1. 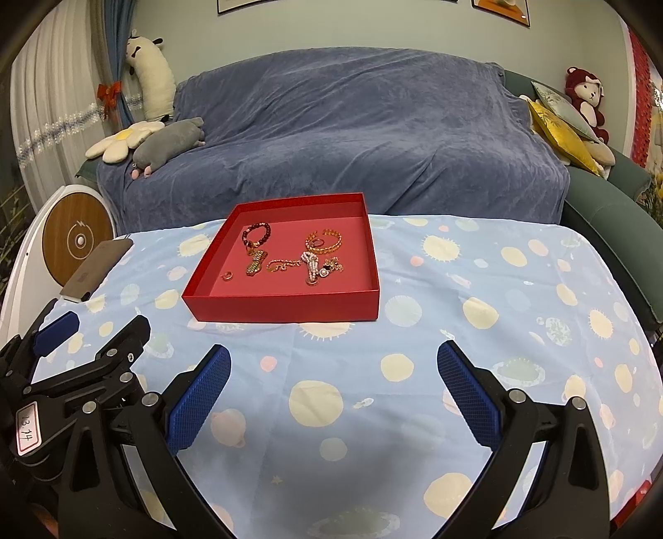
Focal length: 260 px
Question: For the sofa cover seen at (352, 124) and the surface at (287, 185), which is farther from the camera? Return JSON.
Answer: {"value": "sofa cover seen at (352, 124)"}

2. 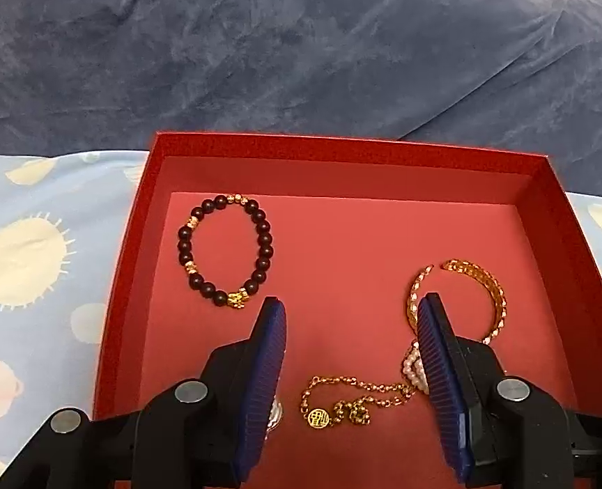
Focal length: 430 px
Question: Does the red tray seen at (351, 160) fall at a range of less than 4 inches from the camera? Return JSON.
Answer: {"value": false}

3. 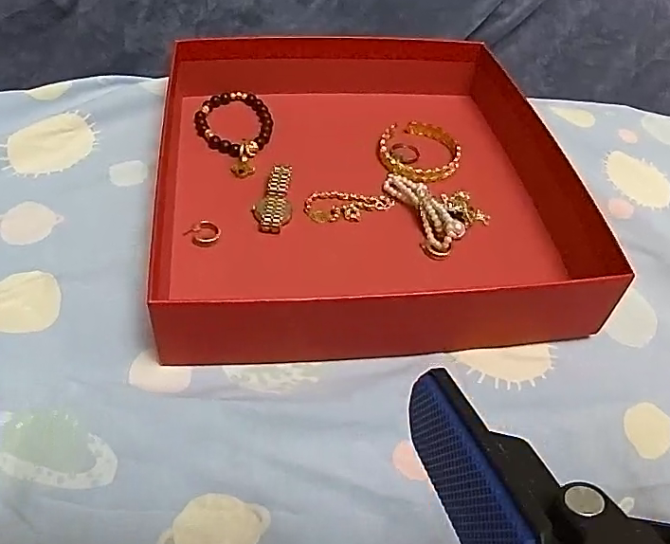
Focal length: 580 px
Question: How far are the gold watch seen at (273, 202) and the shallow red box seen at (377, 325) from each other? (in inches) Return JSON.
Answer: {"value_in": 4.5}

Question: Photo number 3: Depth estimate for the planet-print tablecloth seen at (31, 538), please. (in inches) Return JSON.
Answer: {"value_in": 7.8}

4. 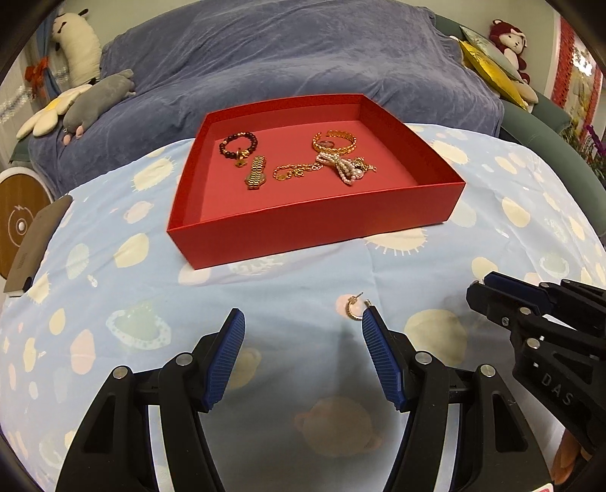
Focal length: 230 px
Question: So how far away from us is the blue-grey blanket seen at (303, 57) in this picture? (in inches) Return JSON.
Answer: {"value_in": 28.9}

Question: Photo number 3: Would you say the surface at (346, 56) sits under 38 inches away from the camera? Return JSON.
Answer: {"value": true}

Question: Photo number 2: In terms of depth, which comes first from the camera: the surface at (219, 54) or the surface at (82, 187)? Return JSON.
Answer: {"value": "surface at (82, 187)"}

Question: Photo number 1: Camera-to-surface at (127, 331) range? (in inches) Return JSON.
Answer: {"value_in": 4.3}

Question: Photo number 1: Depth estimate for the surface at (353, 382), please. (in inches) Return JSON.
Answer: {"value_in": 9.3}

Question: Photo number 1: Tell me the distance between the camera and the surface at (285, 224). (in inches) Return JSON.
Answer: {"value_in": 18.4}

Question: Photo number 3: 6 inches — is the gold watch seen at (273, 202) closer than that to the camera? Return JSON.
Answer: {"value": false}

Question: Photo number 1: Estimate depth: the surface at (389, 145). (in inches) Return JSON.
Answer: {"value_in": 32.6}

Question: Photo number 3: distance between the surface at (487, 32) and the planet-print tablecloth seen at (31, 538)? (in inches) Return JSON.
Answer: {"value_in": 34.4}

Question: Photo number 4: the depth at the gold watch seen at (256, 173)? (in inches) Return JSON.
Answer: {"value_in": 9.4}

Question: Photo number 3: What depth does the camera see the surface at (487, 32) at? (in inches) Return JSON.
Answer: {"value_in": 32.9}

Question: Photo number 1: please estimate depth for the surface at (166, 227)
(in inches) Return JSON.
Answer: {"value_in": 37.9}

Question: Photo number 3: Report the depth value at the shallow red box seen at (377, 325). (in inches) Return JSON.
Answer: {"value_in": 10.4}

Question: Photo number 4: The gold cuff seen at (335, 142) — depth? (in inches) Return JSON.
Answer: {"value_in": 11.3}

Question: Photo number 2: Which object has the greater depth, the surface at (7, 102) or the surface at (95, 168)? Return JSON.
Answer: {"value": "surface at (7, 102)"}

